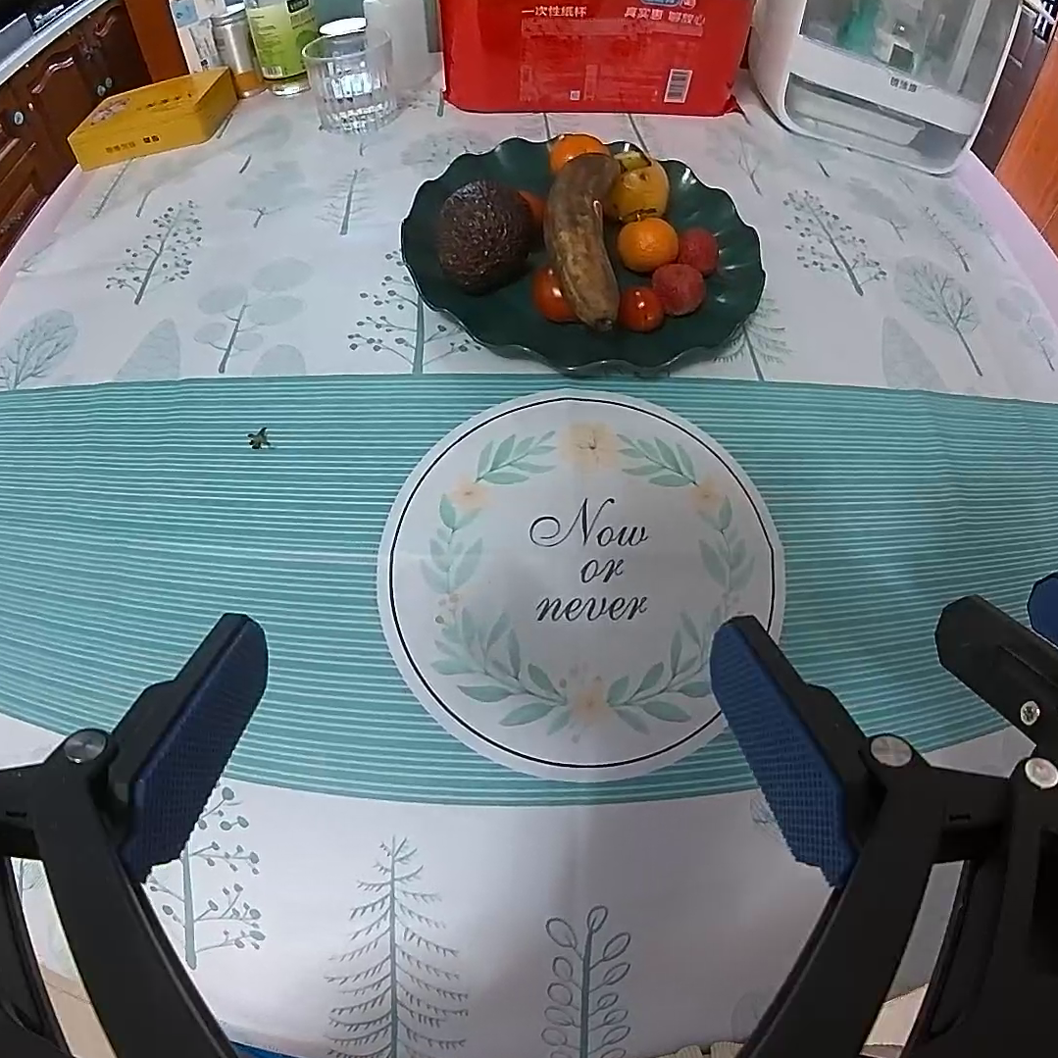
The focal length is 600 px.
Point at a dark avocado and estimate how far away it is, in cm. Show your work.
Location: (483, 237)
Opposite edges: (435, 214), (530, 257)
Span in the image = √((530 - 435)² + (257 - 214)²) = 104 px
Real span ≈ 6.4 cm
Depth = focal length · real span / span in the image = 600 · 6.4 / 104 = 36.9 cm
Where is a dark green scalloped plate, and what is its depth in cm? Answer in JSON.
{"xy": [731, 306], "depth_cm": 34.7}
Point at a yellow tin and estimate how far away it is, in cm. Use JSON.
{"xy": [155, 117], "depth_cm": 48.9}
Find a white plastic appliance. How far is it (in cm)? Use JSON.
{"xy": [879, 12], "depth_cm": 38.0}
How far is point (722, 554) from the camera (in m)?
0.288
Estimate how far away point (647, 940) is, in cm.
19.5
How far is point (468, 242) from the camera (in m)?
0.340
